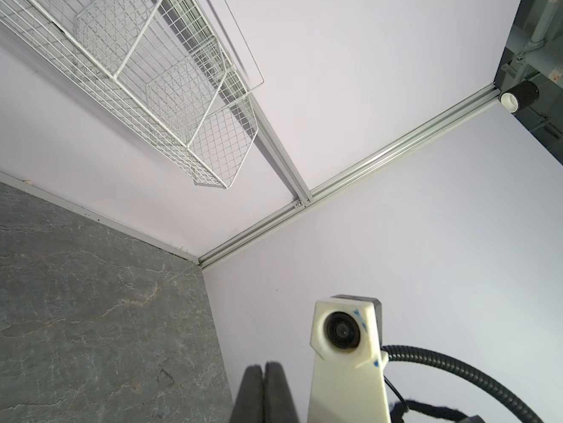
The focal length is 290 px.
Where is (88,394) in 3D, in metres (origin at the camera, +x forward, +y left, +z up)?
(0.387, 0.281, -0.249)

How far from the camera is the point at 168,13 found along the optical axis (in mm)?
362

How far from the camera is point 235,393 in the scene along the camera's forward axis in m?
0.720

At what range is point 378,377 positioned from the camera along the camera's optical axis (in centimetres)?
15.6

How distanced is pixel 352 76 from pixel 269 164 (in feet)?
0.838

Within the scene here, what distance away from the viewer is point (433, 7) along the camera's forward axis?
53.6 centimetres

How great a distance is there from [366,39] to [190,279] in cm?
66.8

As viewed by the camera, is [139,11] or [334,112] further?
[334,112]

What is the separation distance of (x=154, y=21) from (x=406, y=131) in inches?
26.64

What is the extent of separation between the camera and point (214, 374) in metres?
0.682

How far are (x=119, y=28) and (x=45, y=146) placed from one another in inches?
9.17

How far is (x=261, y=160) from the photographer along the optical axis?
0.691m

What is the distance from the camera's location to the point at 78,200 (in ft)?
1.785

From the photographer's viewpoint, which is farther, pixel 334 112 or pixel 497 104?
pixel 497 104

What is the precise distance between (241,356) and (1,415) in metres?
0.542

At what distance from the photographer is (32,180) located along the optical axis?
47.5 centimetres

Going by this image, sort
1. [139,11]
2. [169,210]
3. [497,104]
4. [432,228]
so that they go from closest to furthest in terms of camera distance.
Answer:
1. [139,11]
2. [169,210]
3. [432,228]
4. [497,104]

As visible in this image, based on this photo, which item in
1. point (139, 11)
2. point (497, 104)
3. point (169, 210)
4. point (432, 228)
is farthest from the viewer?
point (497, 104)

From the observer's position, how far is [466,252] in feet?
2.361

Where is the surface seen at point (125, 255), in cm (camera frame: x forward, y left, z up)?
(59.1, 34.0, -8.9)

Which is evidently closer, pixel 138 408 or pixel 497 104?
pixel 138 408

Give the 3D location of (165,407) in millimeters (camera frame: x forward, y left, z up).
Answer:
(502, 214, -336)

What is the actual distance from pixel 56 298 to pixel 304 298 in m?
0.568
